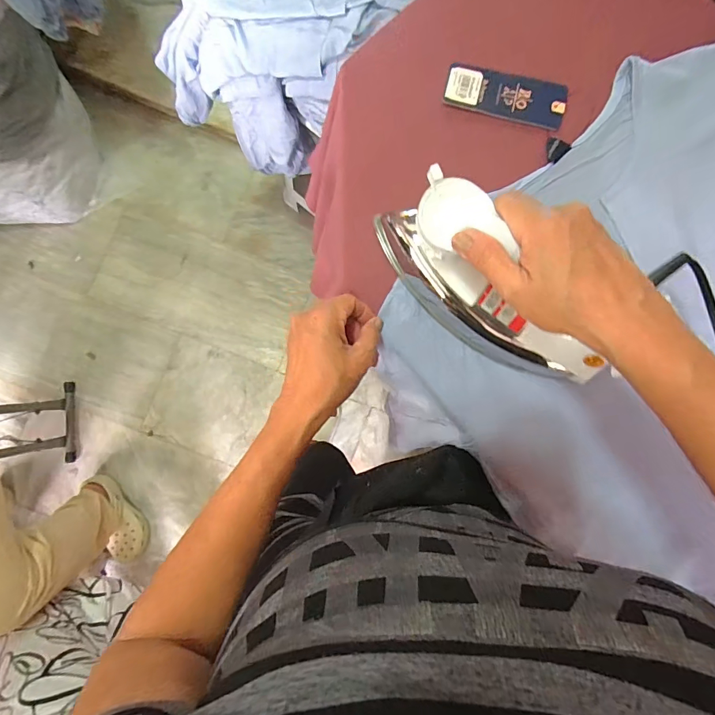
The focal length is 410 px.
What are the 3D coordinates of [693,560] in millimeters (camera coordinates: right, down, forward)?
(311, 187, 378)

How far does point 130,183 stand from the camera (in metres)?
1.245

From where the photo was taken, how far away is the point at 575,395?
396 mm

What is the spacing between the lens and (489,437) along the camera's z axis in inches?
15.99

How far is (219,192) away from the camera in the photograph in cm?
125.3

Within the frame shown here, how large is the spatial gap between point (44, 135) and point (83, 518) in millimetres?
962

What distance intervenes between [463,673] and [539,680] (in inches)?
0.99

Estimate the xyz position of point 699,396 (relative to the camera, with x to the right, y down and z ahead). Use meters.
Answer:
(0.194, 0.022, 0.232)

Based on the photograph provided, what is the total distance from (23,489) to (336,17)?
4.507 ft

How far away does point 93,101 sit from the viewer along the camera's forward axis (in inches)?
47.42

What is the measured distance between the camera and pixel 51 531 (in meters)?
0.831

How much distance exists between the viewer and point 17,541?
0.729m

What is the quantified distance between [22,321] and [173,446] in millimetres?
596

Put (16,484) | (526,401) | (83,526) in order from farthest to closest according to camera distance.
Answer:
(16,484) → (83,526) → (526,401)

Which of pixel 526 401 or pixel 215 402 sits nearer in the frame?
pixel 526 401

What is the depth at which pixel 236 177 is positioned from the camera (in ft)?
4.546

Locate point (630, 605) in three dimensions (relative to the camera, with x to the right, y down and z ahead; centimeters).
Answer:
(11.6, 10.5, 17.4)

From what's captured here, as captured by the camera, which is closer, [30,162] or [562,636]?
[562,636]

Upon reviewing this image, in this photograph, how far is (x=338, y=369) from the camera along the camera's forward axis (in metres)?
0.342

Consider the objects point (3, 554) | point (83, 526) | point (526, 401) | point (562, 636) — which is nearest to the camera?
point (562, 636)

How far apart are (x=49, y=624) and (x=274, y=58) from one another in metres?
1.034

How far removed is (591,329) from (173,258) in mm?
1249

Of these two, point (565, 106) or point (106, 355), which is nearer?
point (565, 106)
